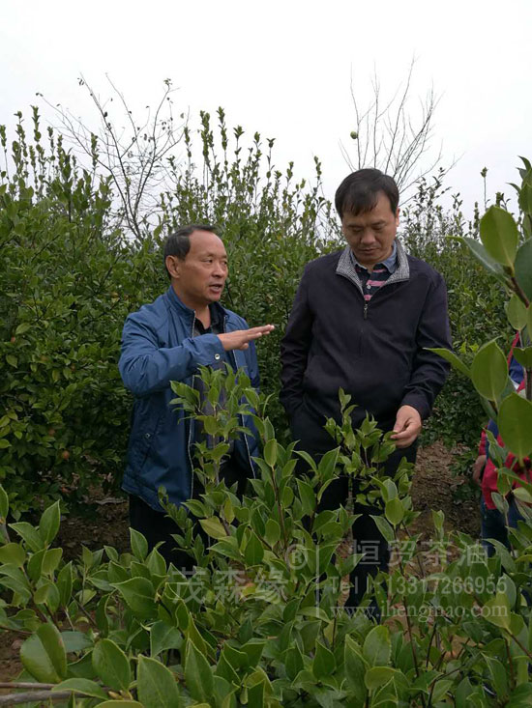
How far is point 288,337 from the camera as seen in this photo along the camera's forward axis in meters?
2.79

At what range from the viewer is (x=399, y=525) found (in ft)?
4.19

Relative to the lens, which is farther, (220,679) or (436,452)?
(436,452)

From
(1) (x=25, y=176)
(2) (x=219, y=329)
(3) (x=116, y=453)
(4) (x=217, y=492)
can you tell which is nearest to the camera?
(4) (x=217, y=492)

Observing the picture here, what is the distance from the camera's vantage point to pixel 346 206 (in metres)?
2.44

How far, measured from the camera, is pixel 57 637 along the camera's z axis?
0.71 meters

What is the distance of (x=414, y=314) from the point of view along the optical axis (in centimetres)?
254

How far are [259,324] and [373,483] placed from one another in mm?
2557

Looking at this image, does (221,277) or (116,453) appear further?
(116,453)

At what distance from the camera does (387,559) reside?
283 centimetres

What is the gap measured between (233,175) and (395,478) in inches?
184

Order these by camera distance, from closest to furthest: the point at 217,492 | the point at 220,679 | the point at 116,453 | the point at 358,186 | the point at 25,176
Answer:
the point at 220,679 → the point at 217,492 → the point at 358,186 → the point at 116,453 → the point at 25,176

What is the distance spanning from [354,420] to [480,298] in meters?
2.24

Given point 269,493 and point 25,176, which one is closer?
point 269,493

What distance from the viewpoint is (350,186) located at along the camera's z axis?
2438 mm

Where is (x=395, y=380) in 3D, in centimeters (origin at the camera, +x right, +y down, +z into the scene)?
(54, 11, 249)

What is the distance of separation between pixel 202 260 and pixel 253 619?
188cm

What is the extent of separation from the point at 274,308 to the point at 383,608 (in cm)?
295

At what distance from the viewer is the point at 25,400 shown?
319cm

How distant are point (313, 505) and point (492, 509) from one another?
4.36ft

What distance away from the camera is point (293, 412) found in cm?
269

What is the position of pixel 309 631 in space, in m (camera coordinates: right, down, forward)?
(0.07, 0.46, 0.99)

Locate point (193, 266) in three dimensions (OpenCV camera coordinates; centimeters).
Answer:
(-33, -40, 271)
